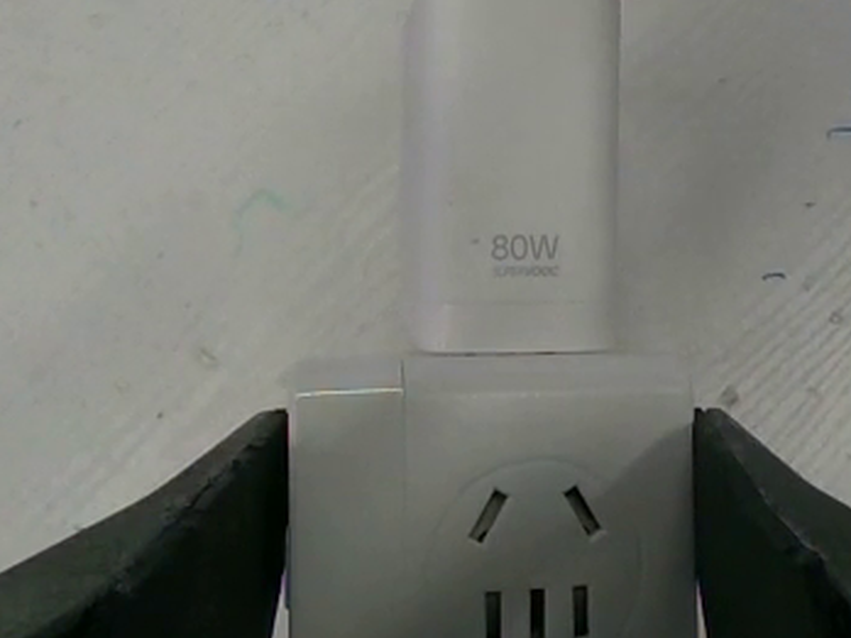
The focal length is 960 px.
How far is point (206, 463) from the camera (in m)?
0.12
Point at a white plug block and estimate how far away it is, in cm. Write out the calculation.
Location: (495, 605)
Edge pixels: (290, 573), (693, 564)
Span in pixels = sqrt((693 - 290)^2 + (573 - 564)^2) = 403 px
Physical span: about 5.6 cm
Distance from the camera = focal length * physical span / span in pixels = 960 * 5.6 / 403 = 13.3 cm
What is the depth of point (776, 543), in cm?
9.5
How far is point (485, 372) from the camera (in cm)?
13.4
